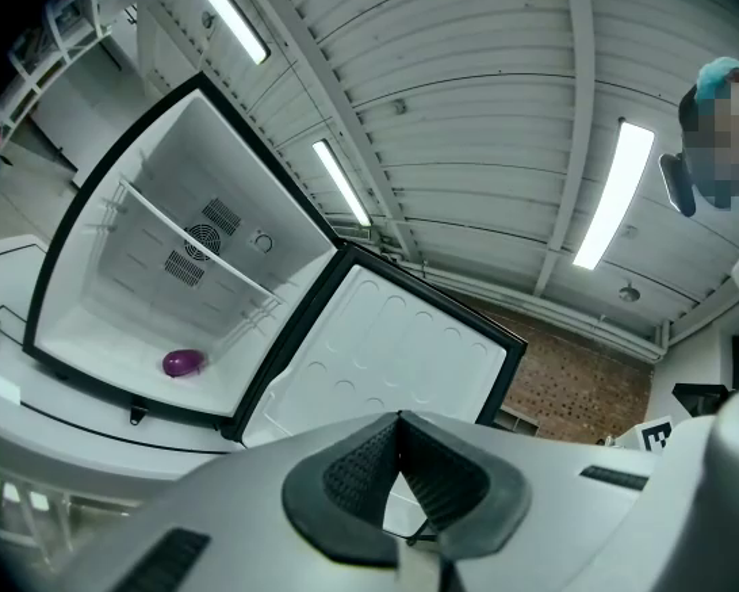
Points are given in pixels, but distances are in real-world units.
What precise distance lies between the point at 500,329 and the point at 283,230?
1.740ft

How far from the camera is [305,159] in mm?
2777

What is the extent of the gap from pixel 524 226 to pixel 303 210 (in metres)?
2.227

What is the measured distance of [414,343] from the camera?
355 mm

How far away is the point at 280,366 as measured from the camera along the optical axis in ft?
1.135

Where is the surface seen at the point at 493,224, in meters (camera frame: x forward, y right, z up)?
(1.966, 1.339, 0.823)

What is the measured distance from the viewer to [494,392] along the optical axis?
11.99 inches

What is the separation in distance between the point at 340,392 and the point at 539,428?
2734 mm

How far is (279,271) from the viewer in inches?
19.51

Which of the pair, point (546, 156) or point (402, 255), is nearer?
point (546, 156)

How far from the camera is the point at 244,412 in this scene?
33.4 cm

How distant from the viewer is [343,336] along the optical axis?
1.209 feet

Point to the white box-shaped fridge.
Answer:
[110,240]

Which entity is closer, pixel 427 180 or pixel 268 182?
pixel 268 182

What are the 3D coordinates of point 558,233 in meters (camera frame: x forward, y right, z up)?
(1.315, 1.606, 0.586)

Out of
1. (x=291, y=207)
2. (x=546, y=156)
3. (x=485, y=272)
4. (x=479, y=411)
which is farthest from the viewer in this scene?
(x=485, y=272)

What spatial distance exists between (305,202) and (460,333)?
1.251ft

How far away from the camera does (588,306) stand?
5.605ft
